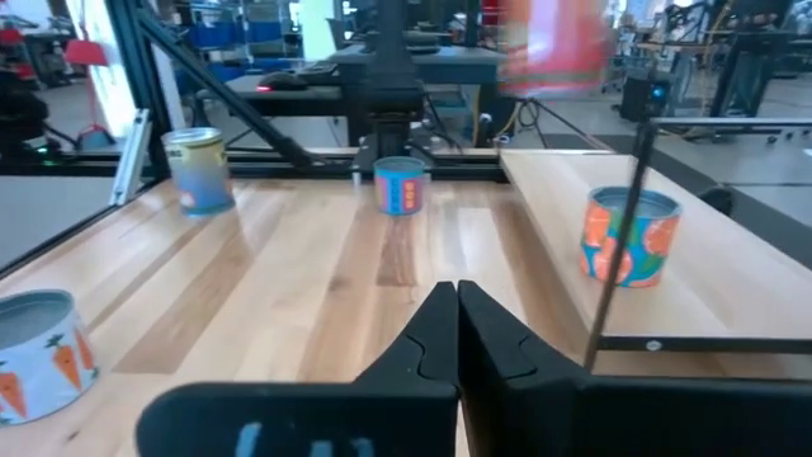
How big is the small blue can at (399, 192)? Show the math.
True size: about 8.1 cm
Opposite edges: (399, 156), (399, 215)
Size in the image = 215 - 156 = 59 px
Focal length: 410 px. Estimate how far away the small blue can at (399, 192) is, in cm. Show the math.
Distance from the camera = focal length * true size / size in the image = 410 * 8.1 / 59 = 56.3 cm
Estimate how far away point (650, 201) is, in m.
0.323
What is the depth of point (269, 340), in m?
0.332
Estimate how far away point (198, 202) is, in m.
0.532
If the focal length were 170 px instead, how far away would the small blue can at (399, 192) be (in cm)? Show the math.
Distance from the camera = focal length * true size / size in the image = 170 * 8.1 / 59 = 23.3 cm
